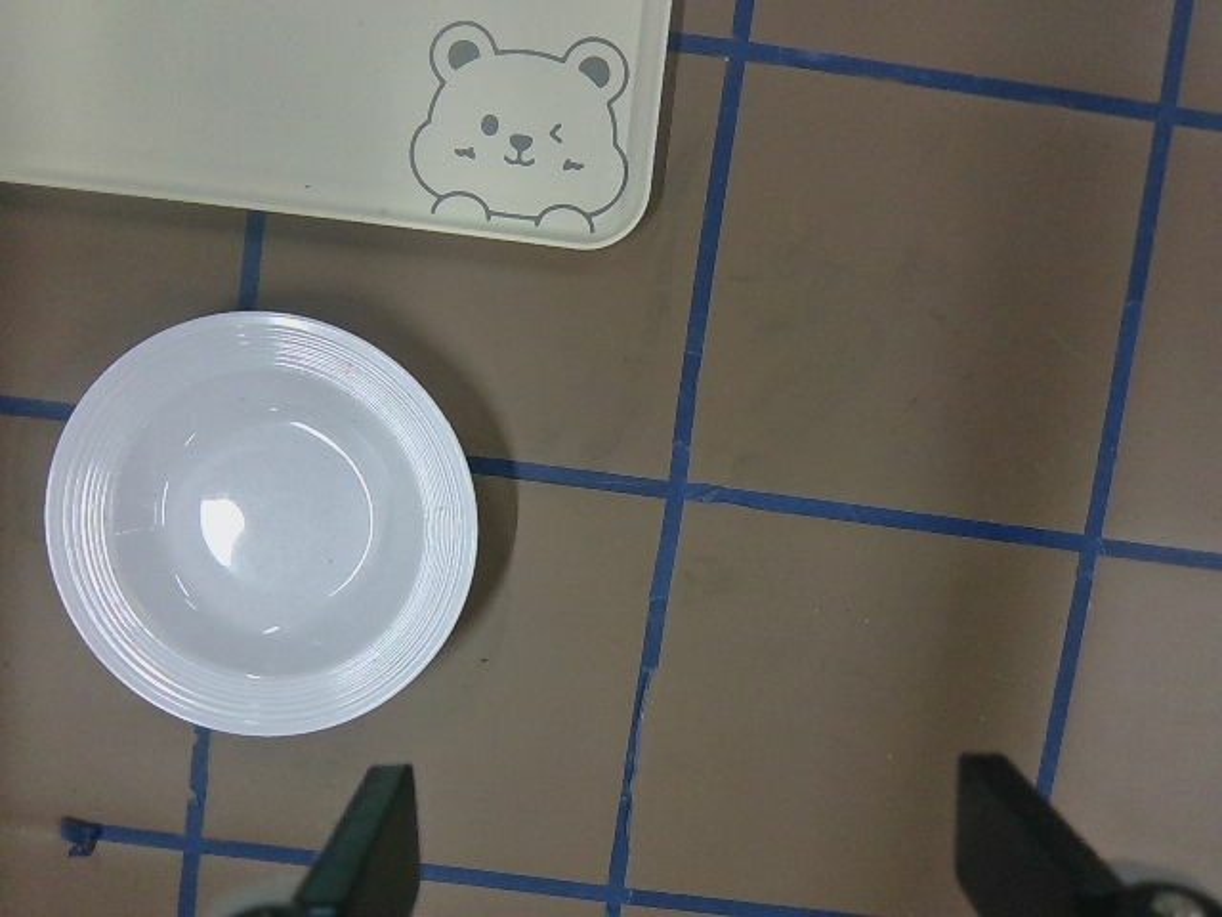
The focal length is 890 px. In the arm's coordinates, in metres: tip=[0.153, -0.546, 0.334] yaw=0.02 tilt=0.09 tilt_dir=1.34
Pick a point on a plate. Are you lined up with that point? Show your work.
Plate: at (260, 495)
Spot straight below the gripper: (626, 545)
Gap right in the picture ≈ -0.198 m
Gap up in the picture ≈ 0.033 m
Picture right, in the arm's axes = (cos(yaw), sin(yaw)) = (cos(0.02), sin(0.02)) = (1.000, 0.020)
Picture up, in the arm's axes = (-sin(yaw), cos(yaw)) = (-0.020, 1.000)
Move = gap right × picture right + gap up × picture up = -0.198 × (1.000, 0.020) + 0.033 × (-0.020, 1.000) = (-0.199, 0.029) m
Goal = tip + move = (0.153, -0.546) + (-0.199, 0.029) = (-0.046, -0.517) m
Length of the move = √((-0.199)² + 0.029²) = 0.201 m
Lined up (within 0.02 m)? 0.201 ≥ 0.02, so no
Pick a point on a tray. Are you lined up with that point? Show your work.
Tray: at (499, 119)
Spot straight below the gripper: (626, 545)
Gap right in the picture ≈ -0.063 m
Gap up in the picture ≈ 0.231 m
Picture right, in the arm's axes = (cos(yaw), sin(yaw)) = (cos(0.02), sin(0.02)) = (1.000, 0.020)
Picture up, in the arm's axes = (-sin(yaw), cos(yaw)) = (-0.020, 1.000)
Move = gap right × picture right + gap up × picture up = -0.063 × (1.000, 0.020) + 0.231 × (-0.020, 1.000) = (-0.068, 0.230) m
Goal = tip + move = (0.153, -0.546) + (-0.068, 0.230) = (0.085, -0.316) m
Length of the move = √((-0.068)² + 0.230²) = 0.240 m
Lined up (within 0.02 m)? 0.240 ≥ 0.02, so no
